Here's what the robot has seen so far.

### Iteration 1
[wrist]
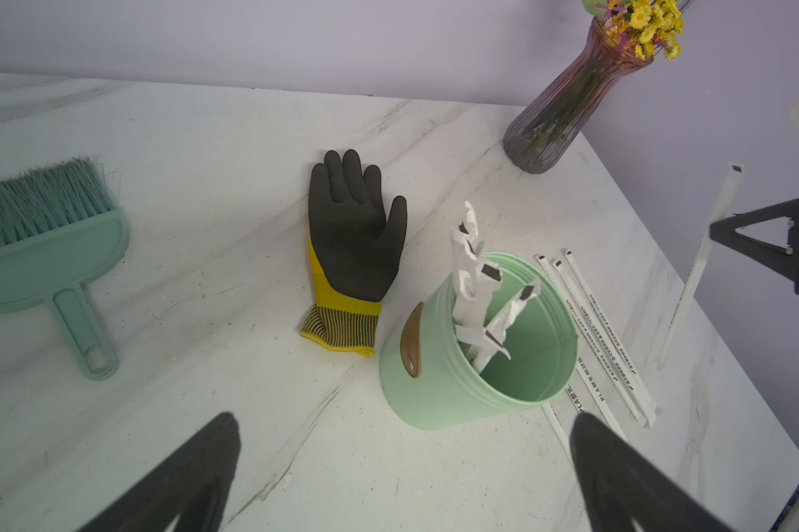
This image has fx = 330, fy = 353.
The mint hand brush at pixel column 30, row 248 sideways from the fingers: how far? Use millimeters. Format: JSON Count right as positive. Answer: {"right_mm": -311}

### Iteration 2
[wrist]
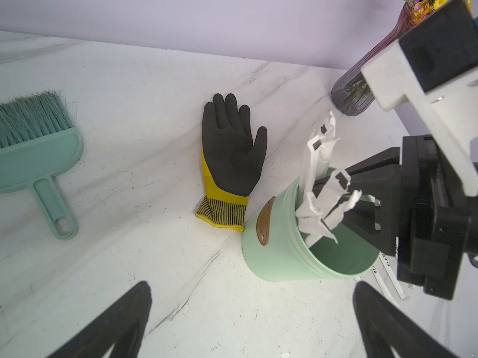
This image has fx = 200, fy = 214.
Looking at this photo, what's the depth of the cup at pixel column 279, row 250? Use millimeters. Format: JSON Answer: {"result_mm": 210}
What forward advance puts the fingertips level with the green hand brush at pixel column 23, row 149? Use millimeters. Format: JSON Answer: {"result_mm": 177}
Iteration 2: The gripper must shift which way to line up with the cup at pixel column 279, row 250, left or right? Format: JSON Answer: {"result": "right"}
